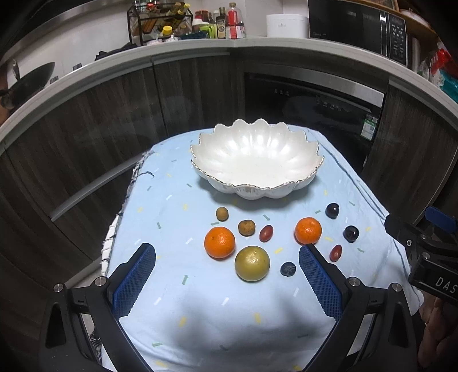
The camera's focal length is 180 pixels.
What's farther from the viewpoint: the yellow-green round fruit @ (252, 265) or the white scalloped bowl?
(1) the white scalloped bowl
(2) the yellow-green round fruit
Answer: 1
Find the true width of the yellow-green round fruit @ (252, 265).
(1) 5 centimeters
(2) 10 centimeters
(3) 7 centimeters
Answer: 1
Tell me the distance between the camera and the light blue cloth.
(1) 9 centimeters
(2) 19 centimeters
Answer: 2
please estimate depth for the black oven @ (339, 107)
(1) 89 centimeters
(2) 22 centimeters
(3) 45 centimeters
Answer: 3
